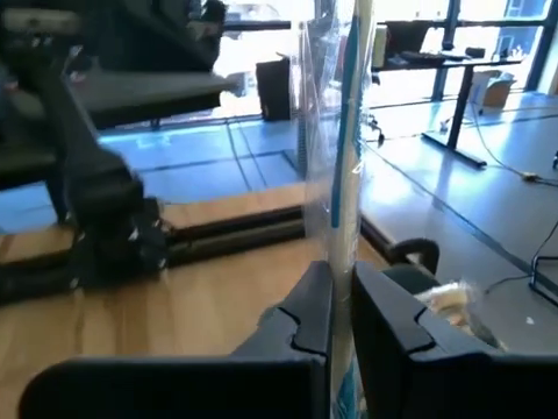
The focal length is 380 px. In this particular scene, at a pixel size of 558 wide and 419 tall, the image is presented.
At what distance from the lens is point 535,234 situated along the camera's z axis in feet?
6.590

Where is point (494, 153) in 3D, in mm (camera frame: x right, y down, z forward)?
(1781, -465, 2970)

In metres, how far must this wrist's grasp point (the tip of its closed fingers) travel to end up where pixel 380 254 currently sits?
0.471

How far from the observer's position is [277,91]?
3380 millimetres

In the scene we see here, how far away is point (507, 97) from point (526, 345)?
141.18 inches

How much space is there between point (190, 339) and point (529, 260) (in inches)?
76.81

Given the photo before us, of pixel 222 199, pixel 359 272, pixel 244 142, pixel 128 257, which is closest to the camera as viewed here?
pixel 359 272

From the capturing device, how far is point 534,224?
82.20 inches

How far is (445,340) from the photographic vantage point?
0.194 feet

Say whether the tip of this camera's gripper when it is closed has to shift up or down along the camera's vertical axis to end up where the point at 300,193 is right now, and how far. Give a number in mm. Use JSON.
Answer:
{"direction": "up", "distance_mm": 48}

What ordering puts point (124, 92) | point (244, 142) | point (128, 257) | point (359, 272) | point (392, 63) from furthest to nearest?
point (244, 142), point (392, 63), point (124, 92), point (128, 257), point (359, 272)

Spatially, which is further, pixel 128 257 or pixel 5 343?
pixel 128 257

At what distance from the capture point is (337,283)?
0.094 meters

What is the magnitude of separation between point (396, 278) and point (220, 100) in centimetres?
66.9

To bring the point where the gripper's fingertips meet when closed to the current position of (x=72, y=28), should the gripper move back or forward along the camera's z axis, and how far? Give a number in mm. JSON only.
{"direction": "forward", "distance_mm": 153}

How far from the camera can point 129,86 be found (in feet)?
2.892

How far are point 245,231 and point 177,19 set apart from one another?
0.369m

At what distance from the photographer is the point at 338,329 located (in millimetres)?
96

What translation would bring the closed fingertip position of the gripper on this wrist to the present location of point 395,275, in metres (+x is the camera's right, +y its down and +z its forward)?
(0.113, 0.056, 0.308)

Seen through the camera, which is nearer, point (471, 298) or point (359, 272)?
point (359, 272)

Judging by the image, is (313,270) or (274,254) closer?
(313,270)

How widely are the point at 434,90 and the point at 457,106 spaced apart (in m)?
1.288

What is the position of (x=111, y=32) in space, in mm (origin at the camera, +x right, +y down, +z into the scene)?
(-114, -121, 264)

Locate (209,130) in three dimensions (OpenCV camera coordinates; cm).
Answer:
(-62.7, -72.0, 351.9)

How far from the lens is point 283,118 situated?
11.493 ft

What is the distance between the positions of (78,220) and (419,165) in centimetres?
270.4

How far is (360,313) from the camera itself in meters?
0.081
